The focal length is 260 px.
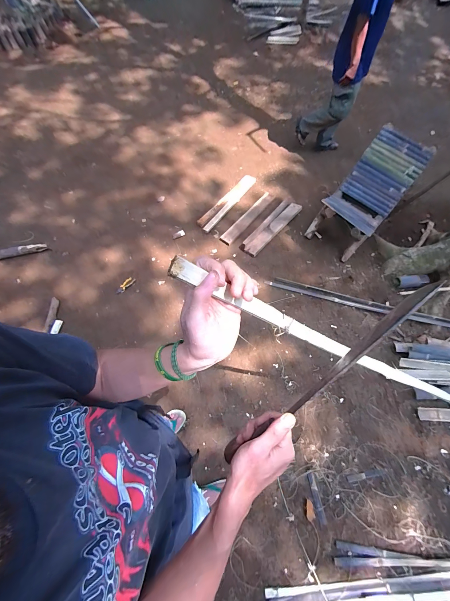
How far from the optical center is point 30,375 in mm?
281

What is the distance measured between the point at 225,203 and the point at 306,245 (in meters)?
0.769

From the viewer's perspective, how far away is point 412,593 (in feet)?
3.574

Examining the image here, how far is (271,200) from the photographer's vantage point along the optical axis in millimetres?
2299

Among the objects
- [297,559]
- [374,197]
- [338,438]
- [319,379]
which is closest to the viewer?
[297,559]

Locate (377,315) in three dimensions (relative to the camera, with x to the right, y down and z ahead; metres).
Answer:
(1.064, 0.103, 1.818)

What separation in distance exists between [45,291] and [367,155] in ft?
7.848

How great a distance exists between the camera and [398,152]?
180.5 centimetres

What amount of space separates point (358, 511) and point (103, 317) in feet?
5.605

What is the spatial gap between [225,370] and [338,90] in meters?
2.349

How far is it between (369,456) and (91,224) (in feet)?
7.839

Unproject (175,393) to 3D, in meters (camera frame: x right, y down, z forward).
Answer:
(-0.279, 0.522, 1.461)

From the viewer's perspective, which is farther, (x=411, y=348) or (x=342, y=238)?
(x=342, y=238)

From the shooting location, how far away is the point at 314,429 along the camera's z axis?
141.6 centimetres

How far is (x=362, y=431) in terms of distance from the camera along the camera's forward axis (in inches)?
55.63

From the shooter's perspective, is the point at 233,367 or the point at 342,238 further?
the point at 342,238

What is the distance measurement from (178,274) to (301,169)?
2.712 metres

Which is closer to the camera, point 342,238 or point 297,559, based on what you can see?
point 297,559

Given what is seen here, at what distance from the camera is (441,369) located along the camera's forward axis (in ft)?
4.967

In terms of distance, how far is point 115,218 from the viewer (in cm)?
214.4

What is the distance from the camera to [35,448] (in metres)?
0.235

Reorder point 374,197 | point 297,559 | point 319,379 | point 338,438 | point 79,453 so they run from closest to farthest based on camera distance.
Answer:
point 79,453 → point 297,559 → point 338,438 → point 319,379 → point 374,197

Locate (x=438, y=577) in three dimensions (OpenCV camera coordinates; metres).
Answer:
(0.920, 1.193, 1.124)
